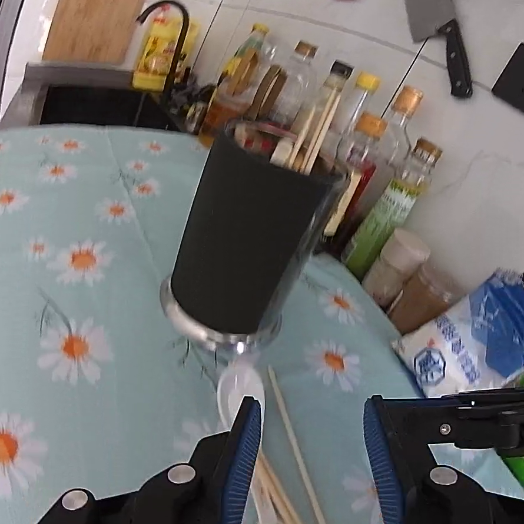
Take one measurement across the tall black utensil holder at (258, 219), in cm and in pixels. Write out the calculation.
Real size ~ 9.7 cm
Edges: (187, 222), (300, 269)
Size in pixels = sqrt((300 - 187)**2 + (269 - 222)**2) = 122 px
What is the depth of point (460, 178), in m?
0.417
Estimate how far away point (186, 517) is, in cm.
6.8
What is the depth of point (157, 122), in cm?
75.2
